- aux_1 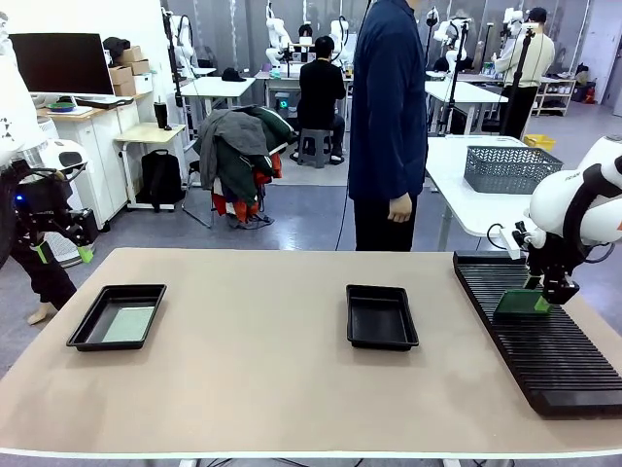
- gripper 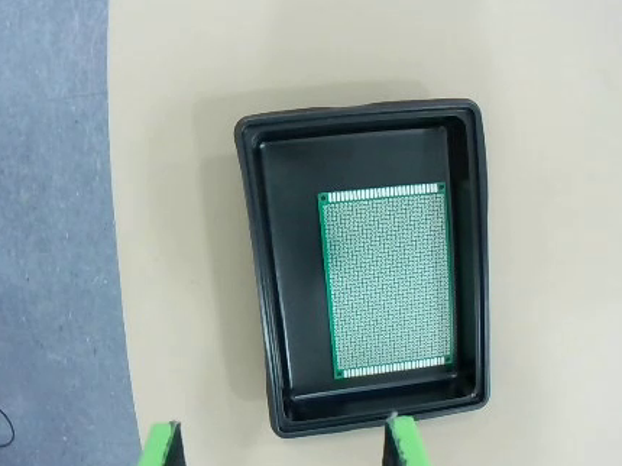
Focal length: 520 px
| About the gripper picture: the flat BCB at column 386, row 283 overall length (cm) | 12.0 |
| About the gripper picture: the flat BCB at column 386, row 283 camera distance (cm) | 31.9 |
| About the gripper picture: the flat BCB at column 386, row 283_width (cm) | 8.2 |
